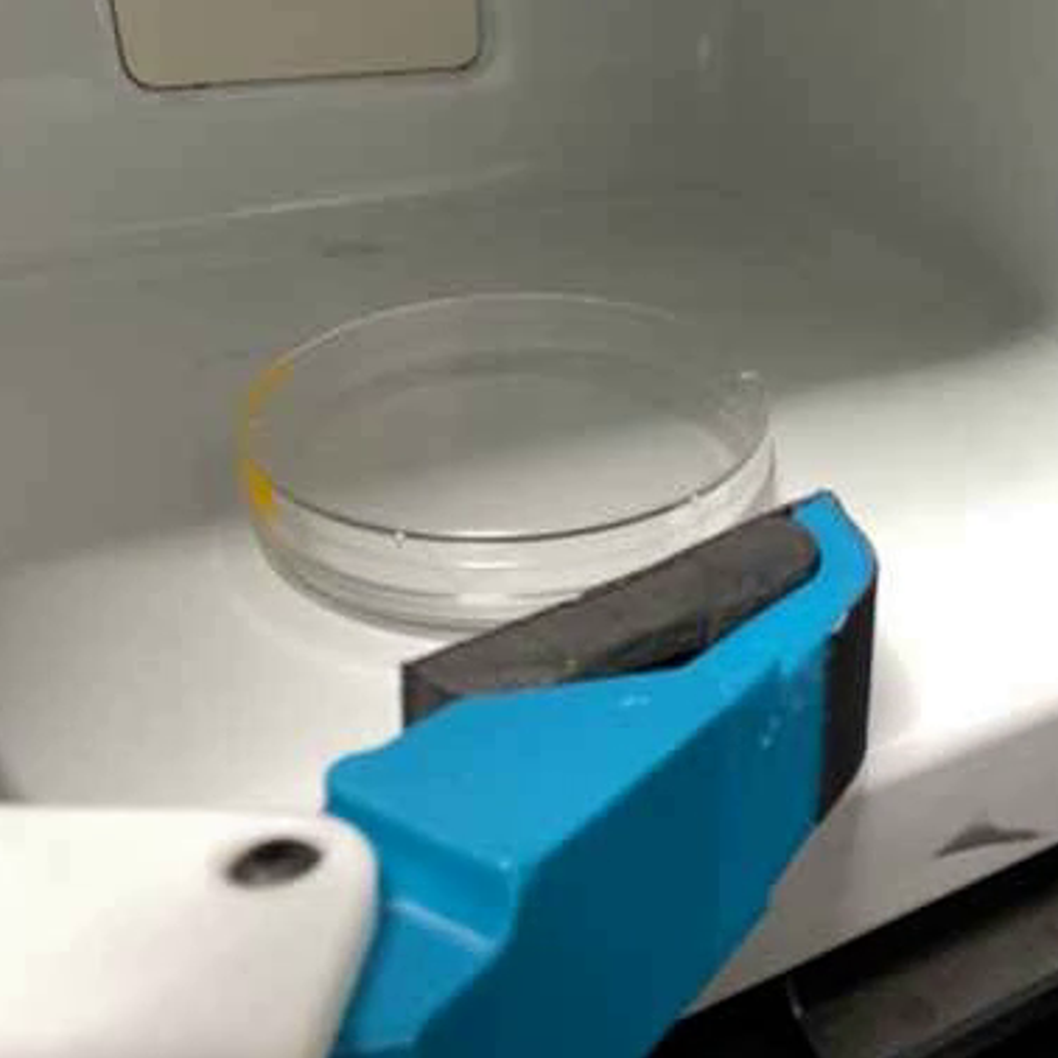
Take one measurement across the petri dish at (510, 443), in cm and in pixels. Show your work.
Real size ≈ 10.1 cm
Opposite edges: (255, 529), (733, 370)
Size in pixels = sqrt((733 - 255)^2 + (529 - 370)^2) = 504 px
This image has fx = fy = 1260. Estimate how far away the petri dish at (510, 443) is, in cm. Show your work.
Distance = focal length * real size / size in pixels = 1260 * 10.1 / 504 = 25.2 cm
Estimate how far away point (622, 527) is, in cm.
21.0
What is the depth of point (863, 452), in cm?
26.9
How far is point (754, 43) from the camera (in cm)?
41.7
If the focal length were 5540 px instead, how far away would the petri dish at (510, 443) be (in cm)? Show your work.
Distance = focal length * real size / size in pixels = 5540 * 10.1 / 504 = 111.0 cm
